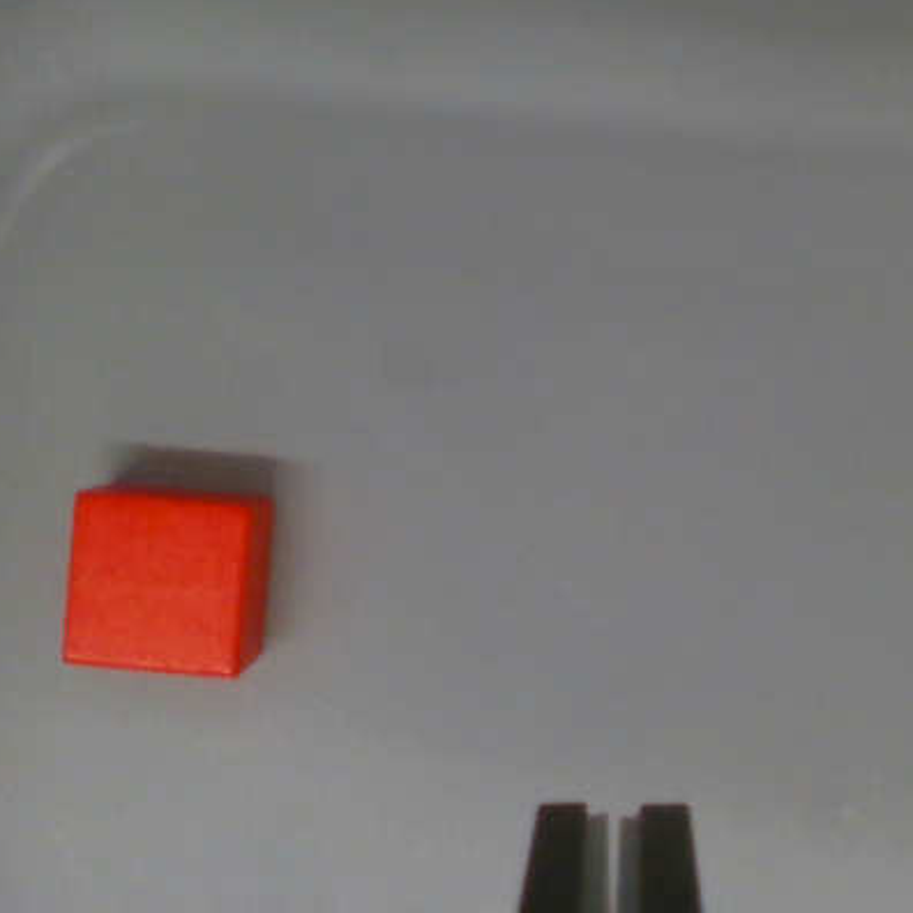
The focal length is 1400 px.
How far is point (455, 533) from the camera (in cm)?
37.7
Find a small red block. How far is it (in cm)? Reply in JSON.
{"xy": [171, 566], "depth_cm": 35.7}
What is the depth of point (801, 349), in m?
0.373
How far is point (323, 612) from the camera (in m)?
0.377
